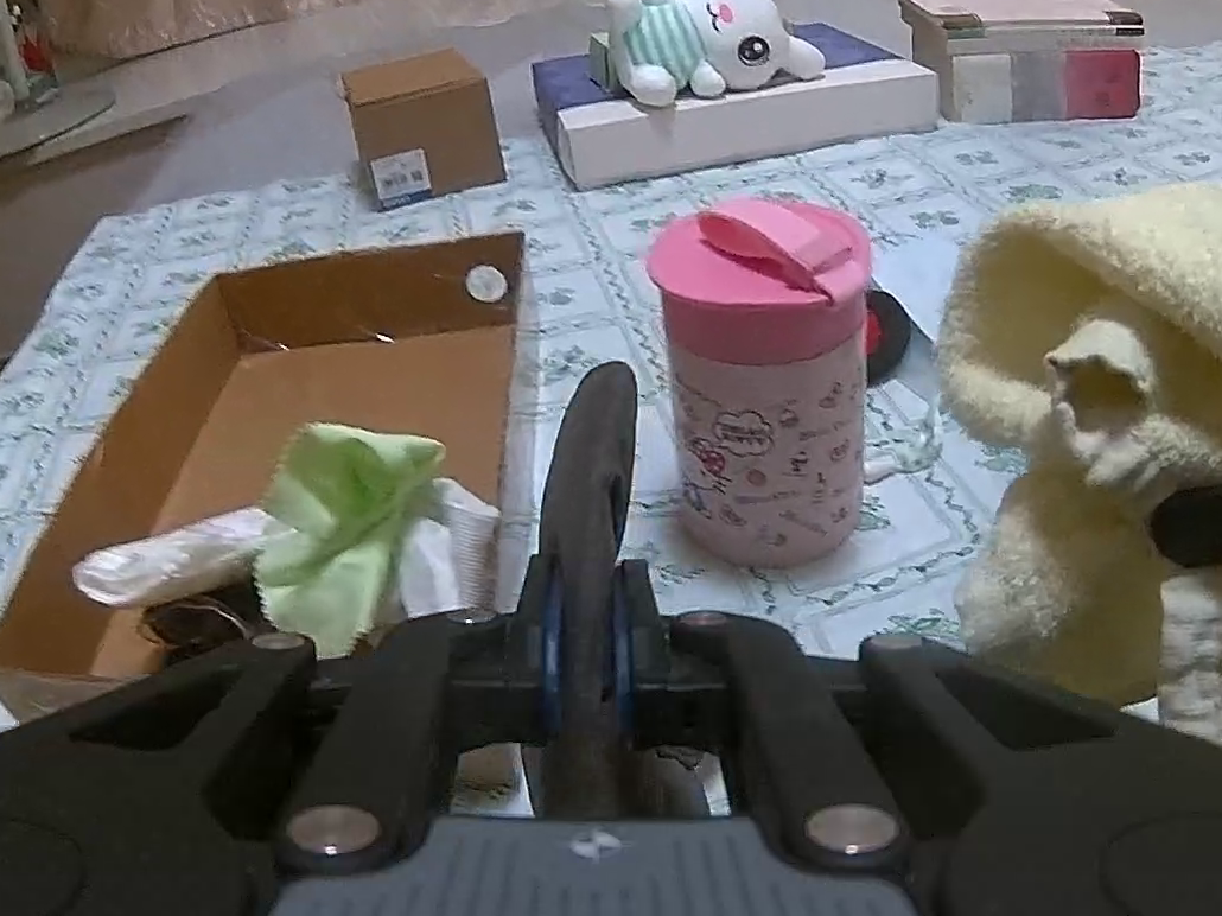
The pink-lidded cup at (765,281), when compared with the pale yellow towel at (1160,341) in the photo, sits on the left.
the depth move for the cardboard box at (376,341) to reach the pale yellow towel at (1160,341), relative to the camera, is closer
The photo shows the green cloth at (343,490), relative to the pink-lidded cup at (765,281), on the left.
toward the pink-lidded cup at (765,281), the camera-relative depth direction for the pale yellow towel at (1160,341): farther
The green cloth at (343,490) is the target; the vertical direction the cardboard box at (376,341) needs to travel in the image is down.
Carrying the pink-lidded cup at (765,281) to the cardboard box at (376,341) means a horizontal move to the left in the frame.
